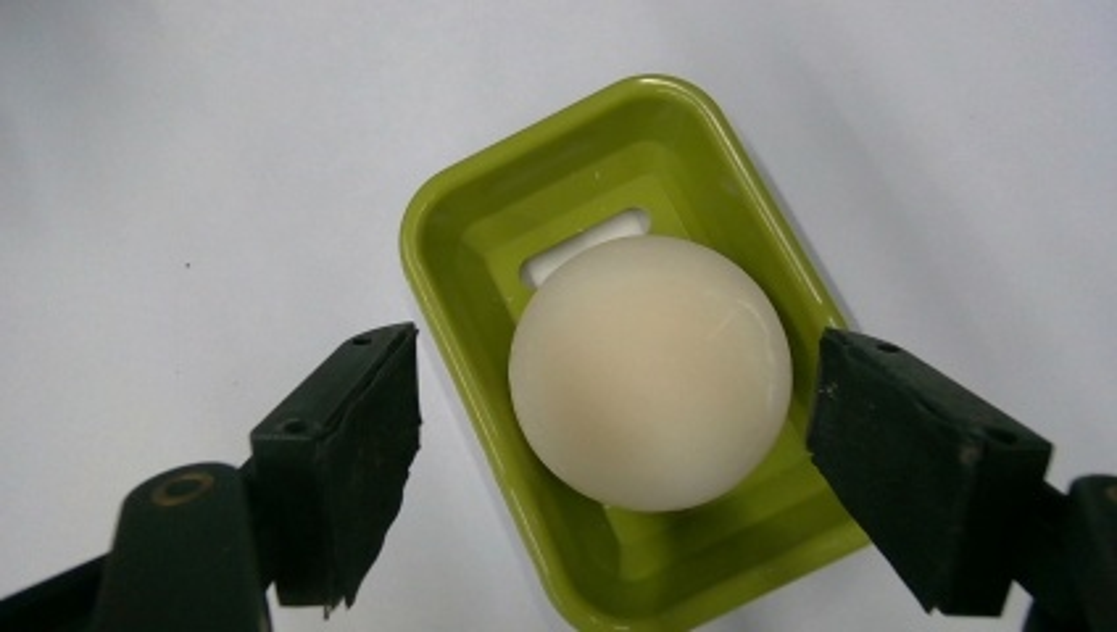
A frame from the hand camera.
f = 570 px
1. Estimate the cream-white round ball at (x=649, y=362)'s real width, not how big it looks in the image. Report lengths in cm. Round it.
6 centimeters
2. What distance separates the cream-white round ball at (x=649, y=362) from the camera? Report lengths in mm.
130 millimeters
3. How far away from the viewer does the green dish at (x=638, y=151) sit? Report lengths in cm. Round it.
17 centimeters
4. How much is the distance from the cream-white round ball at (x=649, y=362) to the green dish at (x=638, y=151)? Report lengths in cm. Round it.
7 centimeters
